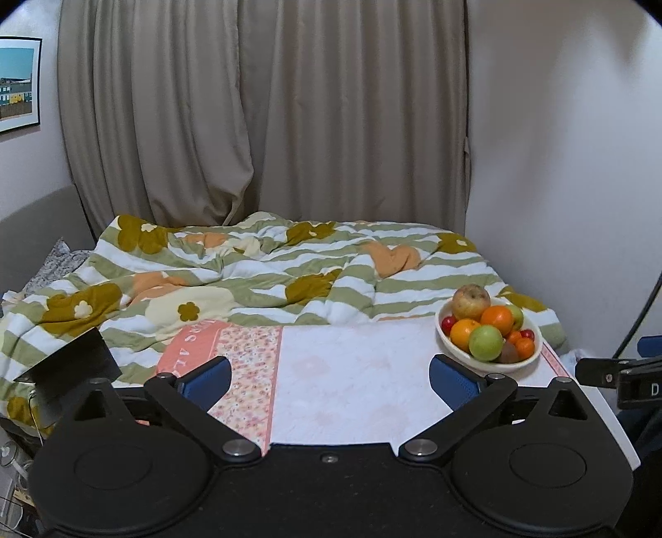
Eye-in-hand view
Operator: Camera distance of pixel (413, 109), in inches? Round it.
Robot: 53 inches
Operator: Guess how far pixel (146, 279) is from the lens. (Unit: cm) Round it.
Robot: 94 centimetres
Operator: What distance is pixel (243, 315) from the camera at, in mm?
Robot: 862 millimetres
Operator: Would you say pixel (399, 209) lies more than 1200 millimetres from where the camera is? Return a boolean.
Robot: true
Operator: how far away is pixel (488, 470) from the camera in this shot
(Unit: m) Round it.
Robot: 0.05 metres
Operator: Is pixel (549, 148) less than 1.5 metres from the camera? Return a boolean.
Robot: true
